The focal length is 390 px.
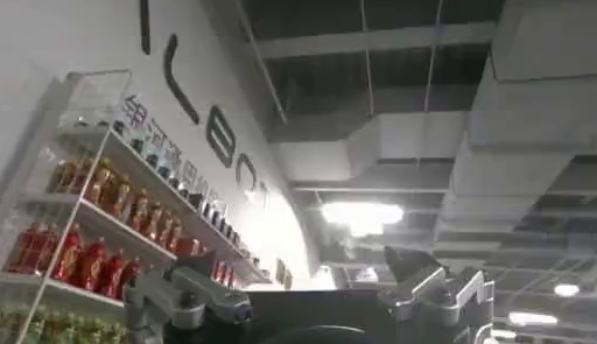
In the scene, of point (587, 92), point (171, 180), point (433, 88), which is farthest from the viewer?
point (433, 88)

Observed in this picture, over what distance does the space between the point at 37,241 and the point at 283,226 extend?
4.494 metres

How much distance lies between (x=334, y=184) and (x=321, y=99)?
4.969ft

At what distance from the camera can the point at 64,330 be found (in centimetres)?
148.0

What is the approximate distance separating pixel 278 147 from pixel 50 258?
3860 millimetres

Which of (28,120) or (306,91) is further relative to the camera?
(306,91)

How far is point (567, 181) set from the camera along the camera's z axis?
5112mm

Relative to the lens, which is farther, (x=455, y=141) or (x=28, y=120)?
(x=455, y=141)

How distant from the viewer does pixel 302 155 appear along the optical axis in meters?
5.267

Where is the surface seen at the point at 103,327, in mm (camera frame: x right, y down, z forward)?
(-892, 706, 1732)

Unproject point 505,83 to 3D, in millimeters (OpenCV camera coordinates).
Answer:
(1738, -745, 3274)

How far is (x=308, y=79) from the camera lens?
5196 millimetres

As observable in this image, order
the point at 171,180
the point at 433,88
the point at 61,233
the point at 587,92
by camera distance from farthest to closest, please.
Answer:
the point at 433,88 → the point at 587,92 → the point at 171,180 → the point at 61,233

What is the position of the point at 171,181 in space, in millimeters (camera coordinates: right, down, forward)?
(-721, 53, 2174)

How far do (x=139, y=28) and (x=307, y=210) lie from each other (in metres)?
5.120

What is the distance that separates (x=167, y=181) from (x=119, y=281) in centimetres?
56.4

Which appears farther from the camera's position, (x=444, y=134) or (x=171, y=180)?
(x=444, y=134)

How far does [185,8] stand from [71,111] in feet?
5.194

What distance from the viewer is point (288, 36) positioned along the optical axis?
3.869 m

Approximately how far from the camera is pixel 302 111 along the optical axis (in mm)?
5241

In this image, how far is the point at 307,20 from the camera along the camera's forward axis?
3905 millimetres

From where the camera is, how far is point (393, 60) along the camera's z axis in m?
4.539

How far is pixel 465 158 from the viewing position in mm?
4489
